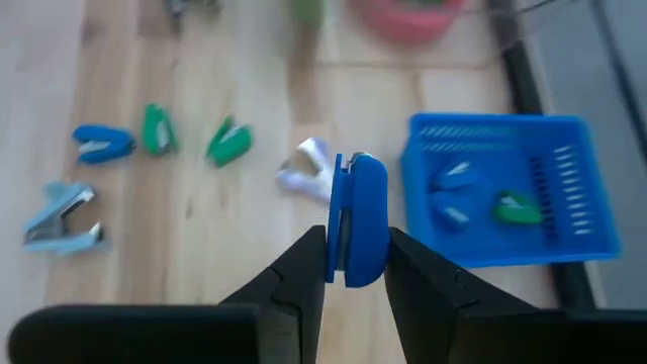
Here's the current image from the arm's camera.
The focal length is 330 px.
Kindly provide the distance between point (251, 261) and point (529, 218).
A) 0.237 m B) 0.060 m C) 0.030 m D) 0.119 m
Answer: A) 0.237 m
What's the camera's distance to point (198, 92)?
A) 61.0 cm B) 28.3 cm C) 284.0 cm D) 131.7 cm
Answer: B) 28.3 cm
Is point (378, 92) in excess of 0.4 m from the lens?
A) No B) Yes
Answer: A) No
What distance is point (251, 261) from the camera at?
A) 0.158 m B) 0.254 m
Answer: B) 0.254 m
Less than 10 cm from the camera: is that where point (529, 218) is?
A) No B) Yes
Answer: A) No
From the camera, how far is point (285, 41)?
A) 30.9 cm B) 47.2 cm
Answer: A) 30.9 cm
